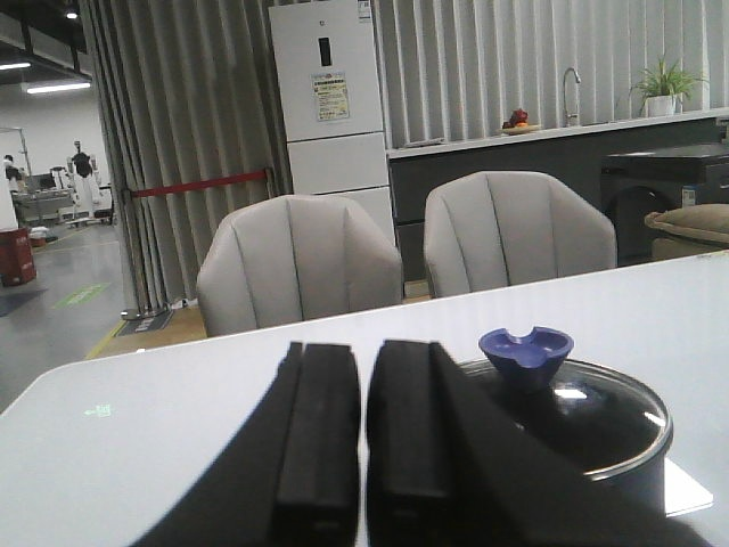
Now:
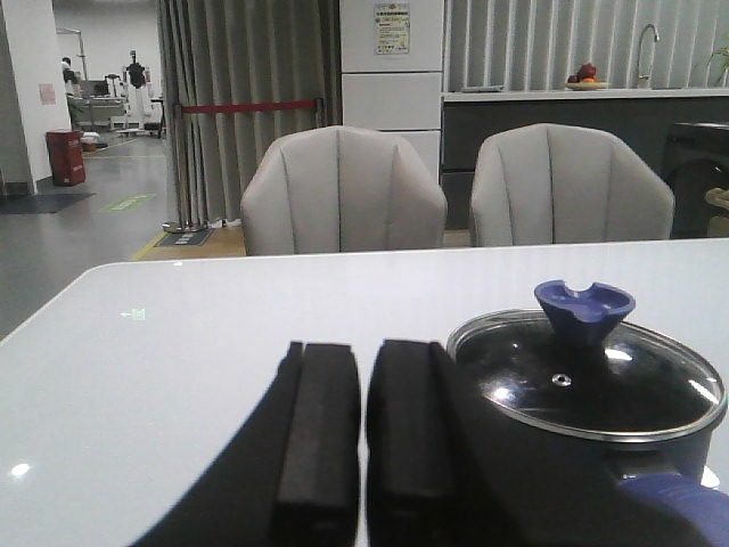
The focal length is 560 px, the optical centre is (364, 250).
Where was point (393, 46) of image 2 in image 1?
[334, 112]
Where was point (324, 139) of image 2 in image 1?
[274, 210]
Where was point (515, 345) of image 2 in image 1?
hidden
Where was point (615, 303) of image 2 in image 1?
[555, 345]
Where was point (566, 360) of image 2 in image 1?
[518, 407]
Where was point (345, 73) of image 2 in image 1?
[291, 142]
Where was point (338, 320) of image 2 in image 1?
hidden
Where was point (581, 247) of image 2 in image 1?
[532, 287]
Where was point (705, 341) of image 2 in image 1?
[657, 365]
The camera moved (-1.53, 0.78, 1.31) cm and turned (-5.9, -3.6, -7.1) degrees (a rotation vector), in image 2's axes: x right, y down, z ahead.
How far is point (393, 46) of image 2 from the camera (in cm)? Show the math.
Match in image 1: (334, 112)
Lens distortion: small
Corrected for the turn = (334, 112) rotated by (5.9, 3.6, 7.1) degrees = (390, 49)
Shift in x = 390 - 393 = -3 px, too small to triangulate
Estimated depth ≈ 289.1 cm
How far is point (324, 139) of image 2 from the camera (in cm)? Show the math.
Match in image 1: (274, 210)
Lens distortion: small
Corrected for the turn = (274, 210) rotated by (5.9, 3.6, 7.1) degrees = (318, 143)
Shift in x = 318 - 324 = -6 px, too small to triangulate
Estimated depth ≈ 135.1 cm
